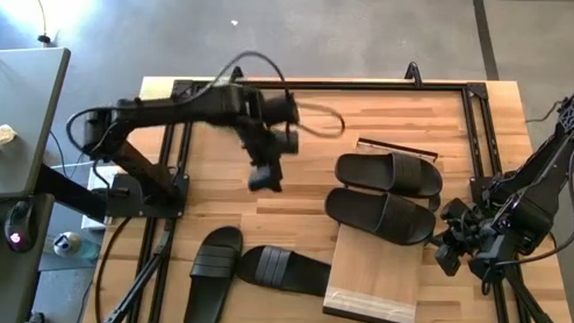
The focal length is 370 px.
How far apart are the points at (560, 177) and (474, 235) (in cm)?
18.6
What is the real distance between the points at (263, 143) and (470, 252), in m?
0.477
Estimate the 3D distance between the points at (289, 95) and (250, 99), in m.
0.079
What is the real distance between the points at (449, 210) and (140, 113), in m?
0.606
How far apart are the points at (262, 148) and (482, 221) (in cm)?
46.4
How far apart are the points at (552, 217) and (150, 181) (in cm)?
83.8
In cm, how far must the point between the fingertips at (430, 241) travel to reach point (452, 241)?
9.5
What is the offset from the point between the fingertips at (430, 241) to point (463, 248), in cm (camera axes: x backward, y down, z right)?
9.0, -0.9, 4.0
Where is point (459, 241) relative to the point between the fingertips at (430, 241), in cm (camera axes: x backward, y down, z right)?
9.3, -2.4, 3.2
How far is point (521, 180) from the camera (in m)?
0.870
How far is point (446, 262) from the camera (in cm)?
71.1
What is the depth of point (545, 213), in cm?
62.3
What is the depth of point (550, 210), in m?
0.624
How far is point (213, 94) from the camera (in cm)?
67.3
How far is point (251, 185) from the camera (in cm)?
73.1
